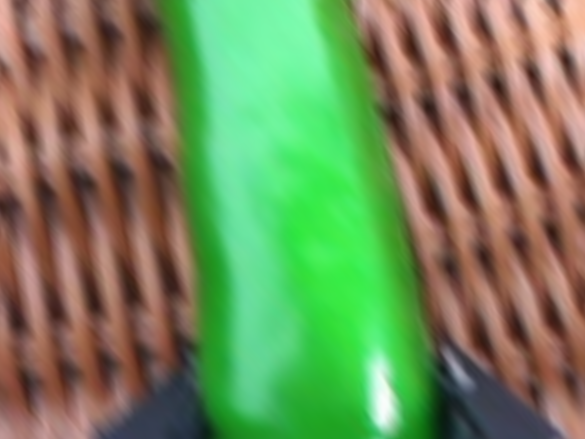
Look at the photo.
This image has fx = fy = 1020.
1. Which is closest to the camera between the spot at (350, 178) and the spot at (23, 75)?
The spot at (350, 178).
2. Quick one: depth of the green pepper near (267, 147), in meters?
0.114 m.
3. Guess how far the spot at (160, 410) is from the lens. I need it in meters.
0.108 m.
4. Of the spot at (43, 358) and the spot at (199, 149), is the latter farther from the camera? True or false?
False.
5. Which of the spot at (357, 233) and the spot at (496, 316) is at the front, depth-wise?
The spot at (357, 233).
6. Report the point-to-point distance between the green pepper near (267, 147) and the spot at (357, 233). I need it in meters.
0.014 m.
